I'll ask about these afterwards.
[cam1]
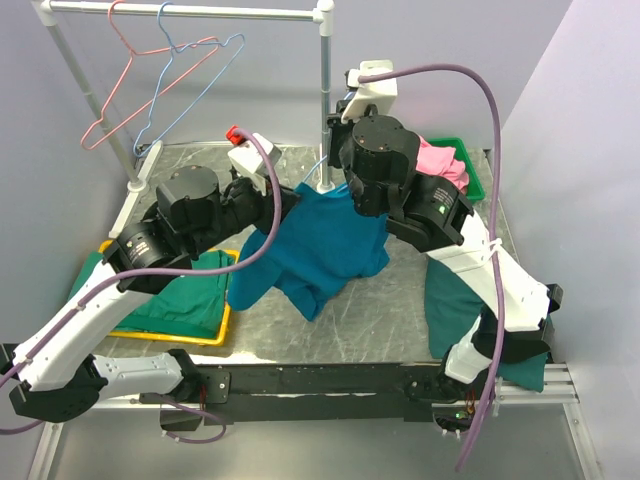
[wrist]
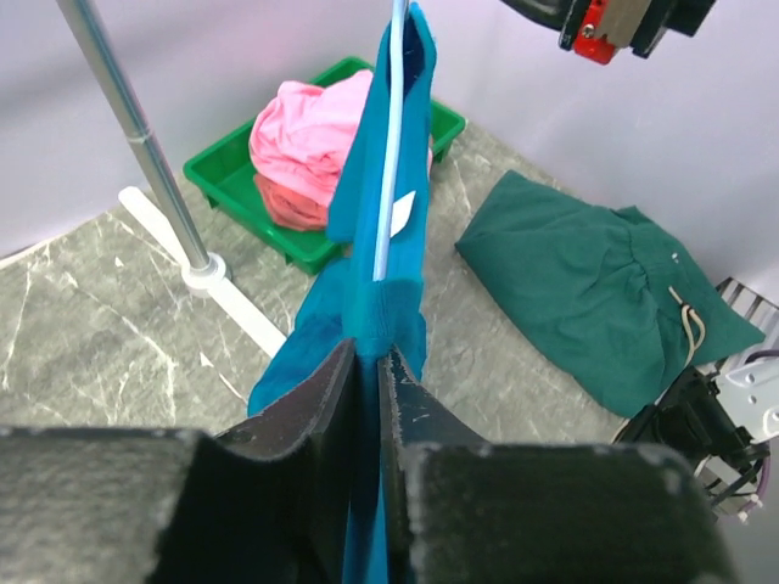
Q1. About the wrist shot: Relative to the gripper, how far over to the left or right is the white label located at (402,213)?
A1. right 0.010 metres

